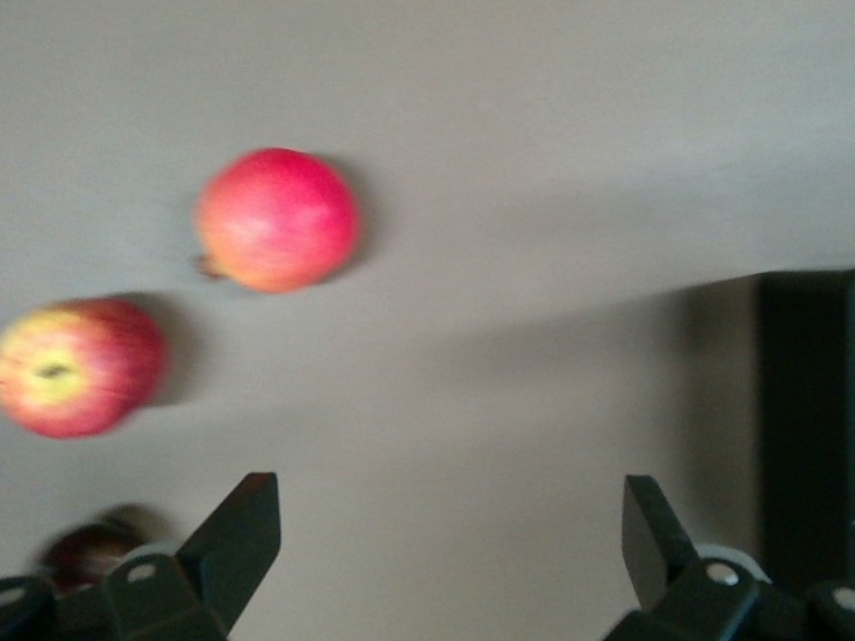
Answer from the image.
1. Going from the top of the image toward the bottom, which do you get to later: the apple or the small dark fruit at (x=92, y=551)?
the small dark fruit
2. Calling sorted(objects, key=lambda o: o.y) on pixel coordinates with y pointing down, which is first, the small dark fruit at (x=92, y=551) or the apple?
the apple
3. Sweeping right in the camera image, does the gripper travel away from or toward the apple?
away from
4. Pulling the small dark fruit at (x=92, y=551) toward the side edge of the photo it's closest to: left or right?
left
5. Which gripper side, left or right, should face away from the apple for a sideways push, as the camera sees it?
right
